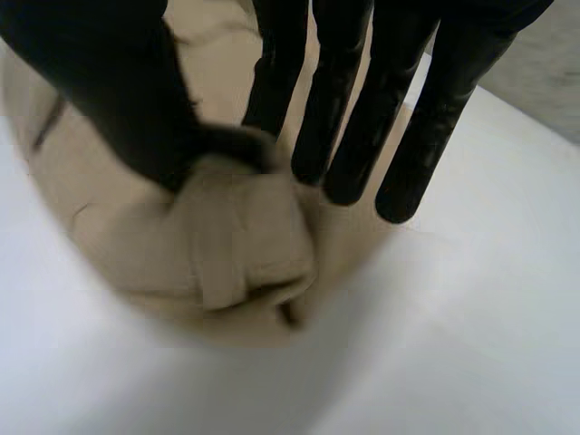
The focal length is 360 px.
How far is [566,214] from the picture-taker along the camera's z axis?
1.157 feet

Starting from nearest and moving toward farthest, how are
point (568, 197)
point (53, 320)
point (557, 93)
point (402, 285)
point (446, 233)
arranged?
point (53, 320)
point (402, 285)
point (446, 233)
point (568, 197)
point (557, 93)

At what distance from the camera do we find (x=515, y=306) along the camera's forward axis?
0.231 metres

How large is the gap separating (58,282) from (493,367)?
0.236 m

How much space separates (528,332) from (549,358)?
1.7cm

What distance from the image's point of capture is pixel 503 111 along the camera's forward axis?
551mm

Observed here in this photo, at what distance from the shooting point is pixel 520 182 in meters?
0.369

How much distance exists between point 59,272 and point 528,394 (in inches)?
10.23

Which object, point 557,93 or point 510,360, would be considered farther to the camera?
point 557,93

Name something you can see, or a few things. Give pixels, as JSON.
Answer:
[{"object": "garment", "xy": [236, 246]}]

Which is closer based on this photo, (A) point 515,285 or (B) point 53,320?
(B) point 53,320

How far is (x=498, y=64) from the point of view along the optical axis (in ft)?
1.965

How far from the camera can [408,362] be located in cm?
18.5

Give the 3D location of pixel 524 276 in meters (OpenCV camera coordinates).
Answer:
(0.172, 0.045, 0.256)

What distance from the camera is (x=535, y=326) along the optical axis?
0.224 metres

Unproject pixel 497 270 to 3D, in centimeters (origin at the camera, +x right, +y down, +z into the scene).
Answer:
(15.0, 4.0, 25.2)

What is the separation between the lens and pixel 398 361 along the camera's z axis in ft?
0.604

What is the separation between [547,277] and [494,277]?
0.185 feet
